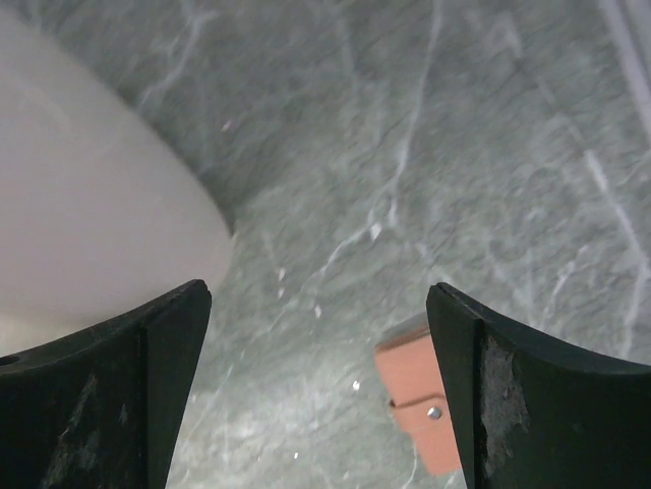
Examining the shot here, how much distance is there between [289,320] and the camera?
311mm

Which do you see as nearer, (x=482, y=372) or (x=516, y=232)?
(x=482, y=372)

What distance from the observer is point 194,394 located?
0.33 m

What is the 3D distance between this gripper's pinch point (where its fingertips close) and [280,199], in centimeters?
16.0

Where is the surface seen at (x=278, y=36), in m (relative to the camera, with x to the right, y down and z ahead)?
(-0.039, -0.146, 0.282)

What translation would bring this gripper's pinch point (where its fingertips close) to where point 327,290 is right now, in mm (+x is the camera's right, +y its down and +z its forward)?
(-2, 20, 155)

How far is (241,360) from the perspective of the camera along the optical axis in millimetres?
319

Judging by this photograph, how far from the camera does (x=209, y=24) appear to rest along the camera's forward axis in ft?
0.94

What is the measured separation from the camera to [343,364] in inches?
12.26

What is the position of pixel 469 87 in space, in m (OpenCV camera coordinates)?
(0.095, -0.107, 0.276)

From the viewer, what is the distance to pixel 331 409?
1.042 ft

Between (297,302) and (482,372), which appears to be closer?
(482,372)

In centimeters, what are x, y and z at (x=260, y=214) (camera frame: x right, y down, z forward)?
(-5.4, -2.0, 30.1)

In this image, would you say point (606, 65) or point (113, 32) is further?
point (113, 32)

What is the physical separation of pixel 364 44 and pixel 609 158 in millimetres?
188

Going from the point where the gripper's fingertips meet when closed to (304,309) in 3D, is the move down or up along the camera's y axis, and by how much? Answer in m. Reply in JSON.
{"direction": "down", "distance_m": 0.035}

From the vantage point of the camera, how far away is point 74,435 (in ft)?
0.24

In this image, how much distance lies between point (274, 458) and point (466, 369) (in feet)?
0.91

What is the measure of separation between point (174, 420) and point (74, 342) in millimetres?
42

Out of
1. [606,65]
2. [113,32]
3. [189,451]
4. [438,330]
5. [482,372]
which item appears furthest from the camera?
[189,451]

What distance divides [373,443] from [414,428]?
46mm

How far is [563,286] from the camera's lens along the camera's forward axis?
0.947 ft

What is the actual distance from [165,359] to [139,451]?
0.02 m

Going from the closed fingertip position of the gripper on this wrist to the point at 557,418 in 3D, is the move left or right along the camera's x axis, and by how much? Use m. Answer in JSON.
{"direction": "right", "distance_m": 0.039}

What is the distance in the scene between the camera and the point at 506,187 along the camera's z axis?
11.14 inches

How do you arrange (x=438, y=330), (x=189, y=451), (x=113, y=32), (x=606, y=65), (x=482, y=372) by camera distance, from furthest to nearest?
(x=189, y=451)
(x=113, y=32)
(x=606, y=65)
(x=438, y=330)
(x=482, y=372)

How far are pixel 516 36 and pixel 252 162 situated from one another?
20.3cm
